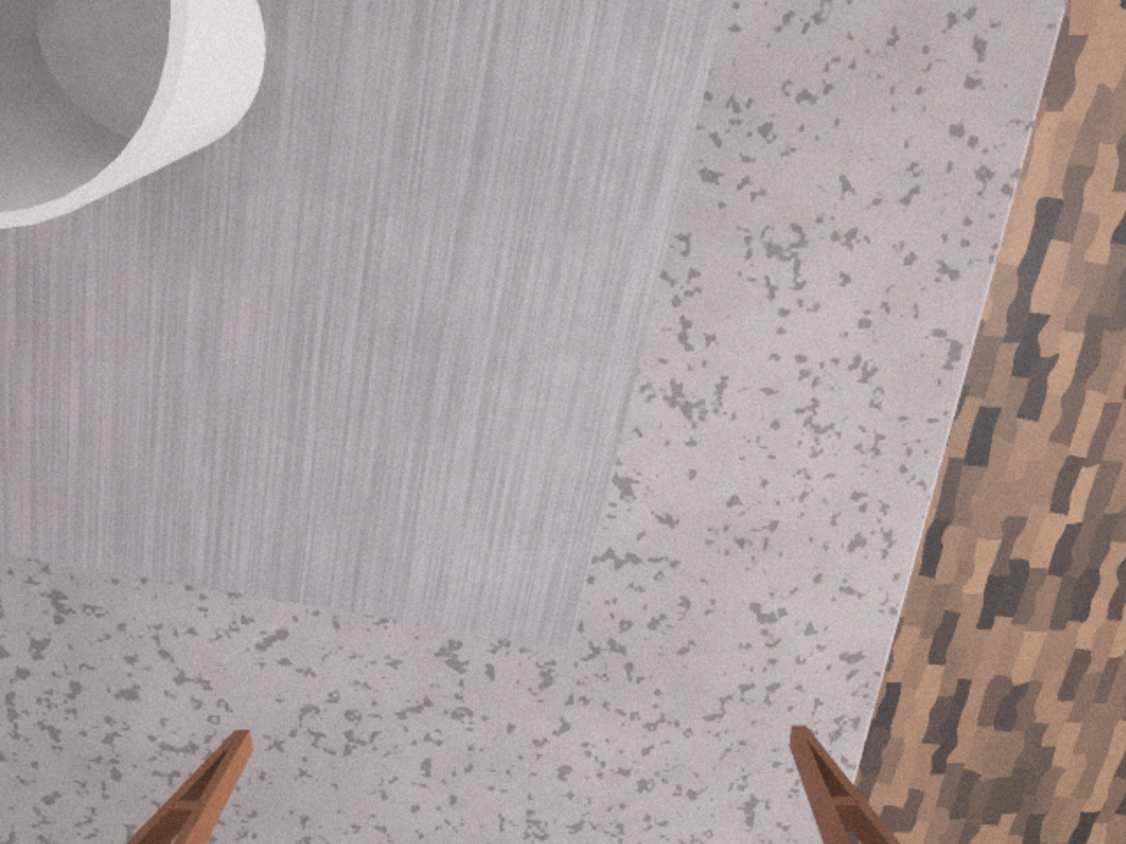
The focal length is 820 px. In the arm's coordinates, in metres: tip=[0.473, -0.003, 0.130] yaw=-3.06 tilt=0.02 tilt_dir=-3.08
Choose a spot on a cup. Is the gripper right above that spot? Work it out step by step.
Cup: at (106, 90)
Where the gripper would land: (532, 468)
Error right in the image ≈ -0.116 m
Error up in the image ≈ 0.118 m
Image right, in the arm's axes = (cos(yaw), sin(yaw)) = (cos(-3.06), sin(-3.06)) = (-0.997, -0.082)
Image up, in the arm's axes = (-sin(yaw), cos(yaw)) = (0.082, -0.997)
Move = error right · image right + error up · image up = -0.116 · (-0.997, -0.082) + 0.118 · (0.082, -0.997) = (0.125, -0.108) m
Goal = tip + move = (0.473, -0.003) + (0.125, -0.108) = (0.598, -0.111) m
Length of the move = √(0.125² + (-0.108)²) = 0.165 m
Lined up (within 0.02 m)? 0.165 ≥ 0.02, so no
